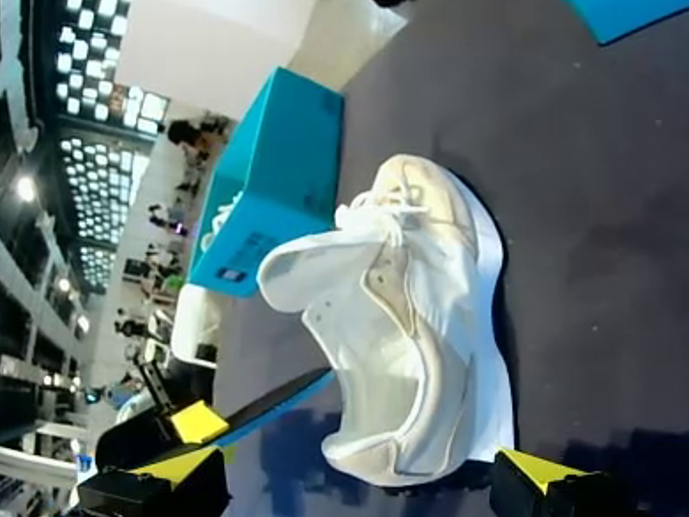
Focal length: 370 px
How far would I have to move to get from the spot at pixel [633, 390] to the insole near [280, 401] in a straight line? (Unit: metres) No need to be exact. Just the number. 0.22
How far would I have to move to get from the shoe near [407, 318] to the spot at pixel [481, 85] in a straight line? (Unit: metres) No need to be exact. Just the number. 0.28
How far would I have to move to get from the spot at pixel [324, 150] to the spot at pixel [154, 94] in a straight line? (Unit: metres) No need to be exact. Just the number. 6.63
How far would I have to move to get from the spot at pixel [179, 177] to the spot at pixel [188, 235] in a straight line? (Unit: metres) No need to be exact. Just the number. 1.49
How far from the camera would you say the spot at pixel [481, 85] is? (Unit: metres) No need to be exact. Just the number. 0.35
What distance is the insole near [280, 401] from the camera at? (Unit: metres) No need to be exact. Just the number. 0.22
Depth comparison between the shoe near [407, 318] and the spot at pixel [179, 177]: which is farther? spot at pixel [179, 177]
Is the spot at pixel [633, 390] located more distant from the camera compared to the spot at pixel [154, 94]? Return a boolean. false
